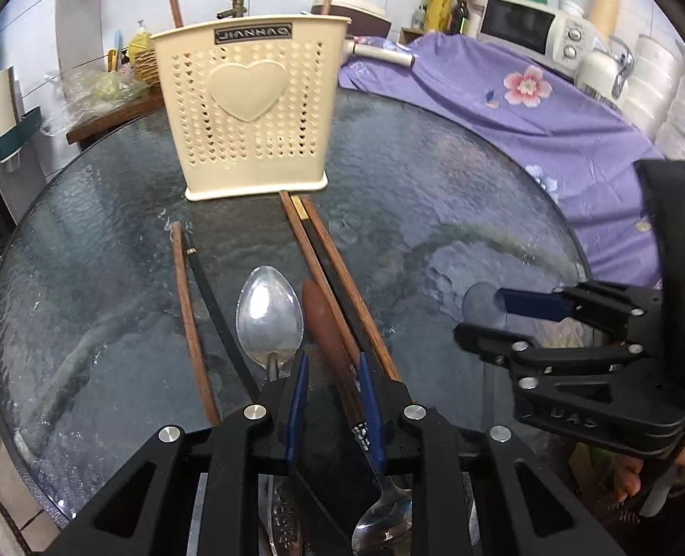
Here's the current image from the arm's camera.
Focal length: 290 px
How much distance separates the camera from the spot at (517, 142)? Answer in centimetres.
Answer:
59.6 cm
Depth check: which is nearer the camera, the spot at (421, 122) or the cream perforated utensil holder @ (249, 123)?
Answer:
the cream perforated utensil holder @ (249, 123)
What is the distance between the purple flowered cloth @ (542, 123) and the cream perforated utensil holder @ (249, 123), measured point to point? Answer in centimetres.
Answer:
77.4 cm
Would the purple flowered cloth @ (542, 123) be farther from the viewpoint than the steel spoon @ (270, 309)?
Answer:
yes
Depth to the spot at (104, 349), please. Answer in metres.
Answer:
0.131 m
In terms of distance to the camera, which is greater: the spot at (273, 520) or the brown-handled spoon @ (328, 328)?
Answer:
the brown-handled spoon @ (328, 328)
